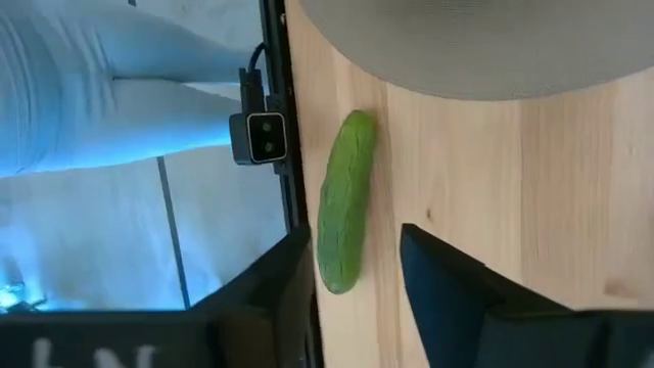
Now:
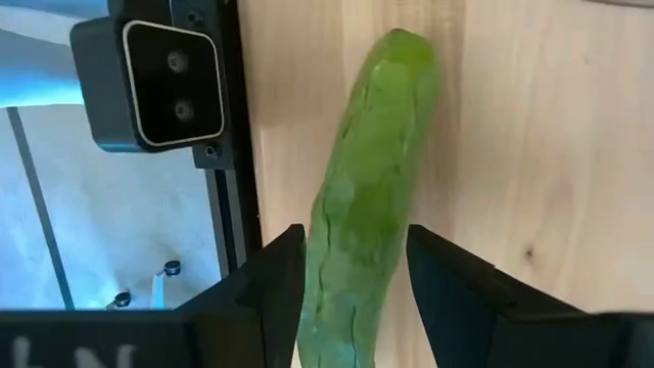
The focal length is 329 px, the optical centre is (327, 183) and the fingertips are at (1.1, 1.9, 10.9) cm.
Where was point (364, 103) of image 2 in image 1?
[338, 143]
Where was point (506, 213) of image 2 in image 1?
[415, 194]
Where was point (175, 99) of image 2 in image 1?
[265, 142]
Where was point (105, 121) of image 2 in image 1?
[239, 152]
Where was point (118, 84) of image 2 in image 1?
[244, 137]
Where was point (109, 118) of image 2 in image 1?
[241, 151]
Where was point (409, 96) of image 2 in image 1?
[355, 140]
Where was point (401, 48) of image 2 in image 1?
[353, 120]
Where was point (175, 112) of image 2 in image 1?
[265, 148]
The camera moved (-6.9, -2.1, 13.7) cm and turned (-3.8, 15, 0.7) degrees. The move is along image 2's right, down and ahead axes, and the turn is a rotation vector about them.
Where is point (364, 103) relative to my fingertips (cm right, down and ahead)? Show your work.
Same point in image 1: (338, 143)
Lens distortion: small
Corrected for the turn = (338, 143) rotated by (3.8, -15, -0.7) degrees = (249, 120)
Parallax in x = 249 - 364 = -115 px
Pixels from centre = 249 - 327 = -78 px
Depth = (focal length · move right - pixels from centre · move ahead) / parallax = (329 · (-6.9) - (-78) · 13.7) / (-115) = (-2270.1 - (-1068.6)) / (-115) = -1201.5 / (-115) = 10.4 cm
Right of the camera = (x - centre x) · depth / focal length = (364 - 327) · 10.4 / 329 = 1.2 cm
Down from the camera = (y - centre y) · depth / focal length = (103 - 183) · 10.4 / 329 = -2.5 cm
From the fingertips = (right, down, depth) - fingertips = (1.2, -2.5, 10.4) - (1.1, 1.9, 10.9) = (0.1, -4.4, -0.5) cm
Would closing now pinch that exact spot? no
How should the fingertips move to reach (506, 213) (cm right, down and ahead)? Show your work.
Same point in image 1: (415, 194)
Lens distortion: small
Corrected for the turn = (415, 194) rotated by (3.8, -15, -0.7) degrees = (327, 172)
Parallax in x = 327 - 506 = -179 px
Pixels from centre = 327 - 327 = 0 px
Depth = (focal length · move right - pixels from centre · move ahead) / parallax = (329 · (-6.9) - 0 · 13.7) / (-179) = (-2270.1 - 0) / (-179) = -2270.1 / (-179) = 12.7 cm
Right of the camera = (x - centre x) · depth / focal length = (506 - 327) · 12.7 / 329 = 6.9 cm
Down from the camera = (y - centre y) · depth / focal length = (213 - 183) · 12.7 / 329 = 1.2 cm
From the fingertips = (right, down, depth) - fingertips = (6.9, 1.2, 12.7) - (1.1, 1.9, 10.9) = (5.8, -0.7, 1.8) cm
Would closing now pinch that exact spot? no
